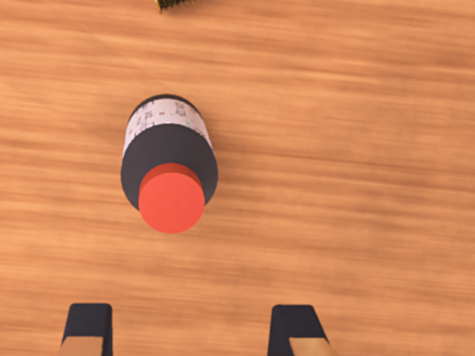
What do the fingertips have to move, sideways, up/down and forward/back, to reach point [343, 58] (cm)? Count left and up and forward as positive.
(-10.9, 1.8, 25.1)
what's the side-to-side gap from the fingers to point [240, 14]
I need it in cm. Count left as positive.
-4.4
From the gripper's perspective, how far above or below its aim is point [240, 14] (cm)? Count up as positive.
4.5
